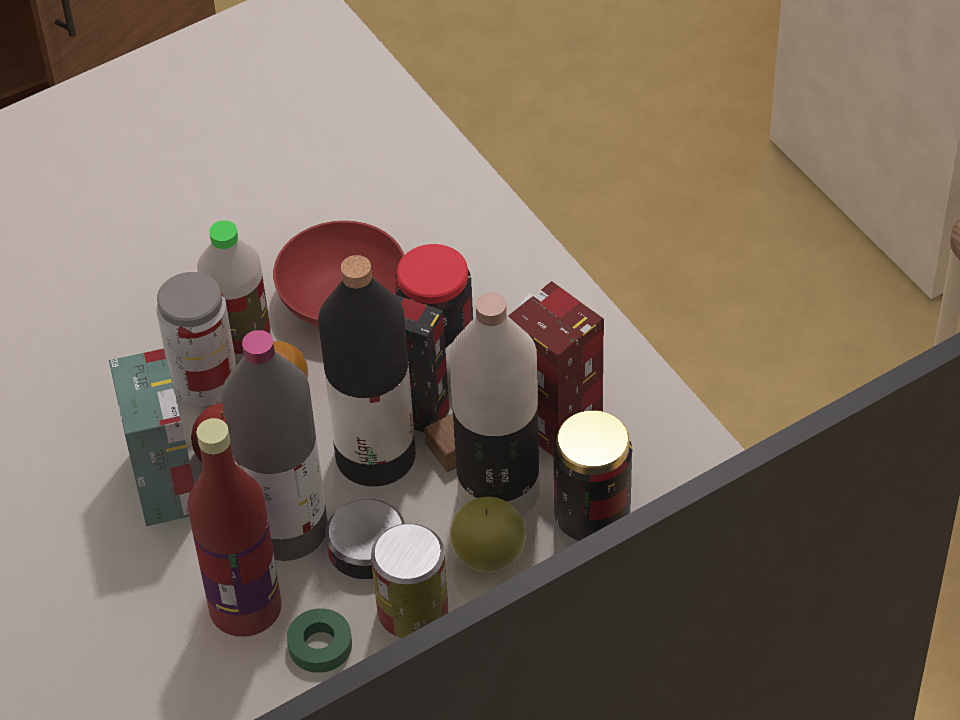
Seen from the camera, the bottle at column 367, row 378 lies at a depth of 2.5 m.
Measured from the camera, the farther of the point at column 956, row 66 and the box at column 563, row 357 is the point at column 956, row 66.
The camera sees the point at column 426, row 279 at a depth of 2.7 m.
